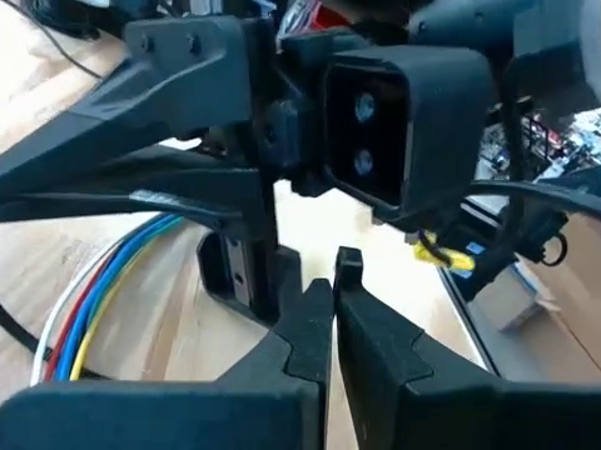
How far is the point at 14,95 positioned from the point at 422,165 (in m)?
0.256

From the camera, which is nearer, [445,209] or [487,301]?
[445,209]

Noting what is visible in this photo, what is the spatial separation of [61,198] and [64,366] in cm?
6.4

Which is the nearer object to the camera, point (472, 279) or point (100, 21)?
point (100, 21)

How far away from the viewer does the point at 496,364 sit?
0.308 metres

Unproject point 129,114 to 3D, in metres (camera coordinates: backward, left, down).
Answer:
(-0.112, 0.048, -0.031)

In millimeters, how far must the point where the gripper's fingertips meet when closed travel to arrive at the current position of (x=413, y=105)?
57

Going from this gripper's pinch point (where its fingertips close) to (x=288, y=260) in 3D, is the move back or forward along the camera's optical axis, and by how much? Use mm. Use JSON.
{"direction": "forward", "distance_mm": 58}

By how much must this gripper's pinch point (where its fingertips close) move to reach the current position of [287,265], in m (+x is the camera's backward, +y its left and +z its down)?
(-0.058, 0.013, -0.003)

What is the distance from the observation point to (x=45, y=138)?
106mm

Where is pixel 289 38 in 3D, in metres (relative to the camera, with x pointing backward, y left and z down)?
(-0.141, 0.004, -0.065)

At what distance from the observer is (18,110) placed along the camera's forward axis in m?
0.236

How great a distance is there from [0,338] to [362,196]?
0.134m

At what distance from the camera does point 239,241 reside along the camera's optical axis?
17.0 centimetres

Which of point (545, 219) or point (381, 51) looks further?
point (545, 219)

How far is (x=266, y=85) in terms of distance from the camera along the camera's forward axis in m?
0.138

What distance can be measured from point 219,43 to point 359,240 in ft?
0.830

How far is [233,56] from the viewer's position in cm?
11.7

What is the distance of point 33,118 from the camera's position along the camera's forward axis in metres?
0.238

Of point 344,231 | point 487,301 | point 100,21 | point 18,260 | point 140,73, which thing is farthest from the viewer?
point 487,301

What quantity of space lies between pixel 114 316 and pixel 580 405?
0.168 metres

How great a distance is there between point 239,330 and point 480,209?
0.489 meters

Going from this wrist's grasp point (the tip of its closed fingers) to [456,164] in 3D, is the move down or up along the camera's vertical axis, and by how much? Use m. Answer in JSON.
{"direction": "up", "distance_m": 0.038}

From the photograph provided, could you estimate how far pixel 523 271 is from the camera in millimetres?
2291

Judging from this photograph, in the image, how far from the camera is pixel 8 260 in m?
0.160

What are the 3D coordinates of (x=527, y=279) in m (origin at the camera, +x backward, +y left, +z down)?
(-2.243, -1.250, 0.300)

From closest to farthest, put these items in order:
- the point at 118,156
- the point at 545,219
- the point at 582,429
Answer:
1. the point at 582,429
2. the point at 118,156
3. the point at 545,219
